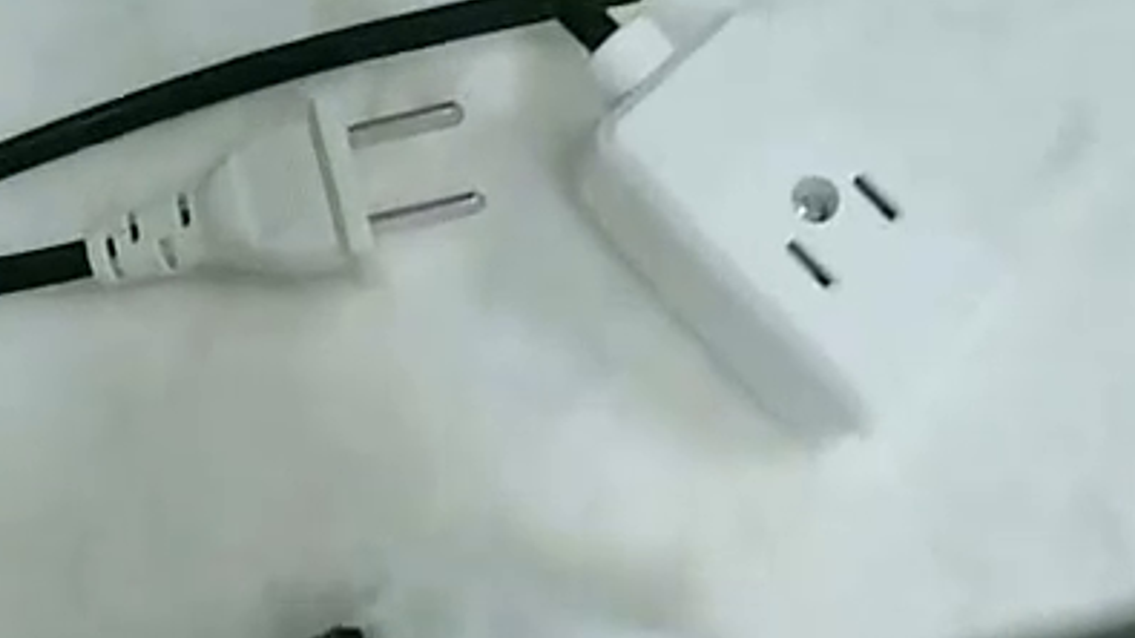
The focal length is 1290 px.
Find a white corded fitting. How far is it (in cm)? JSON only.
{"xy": [283, 208], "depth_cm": 17.7}
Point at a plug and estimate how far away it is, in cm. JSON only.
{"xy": [785, 231], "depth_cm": 15.9}
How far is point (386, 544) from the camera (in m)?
0.172
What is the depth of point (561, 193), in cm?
18.2
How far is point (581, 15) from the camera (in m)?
0.179
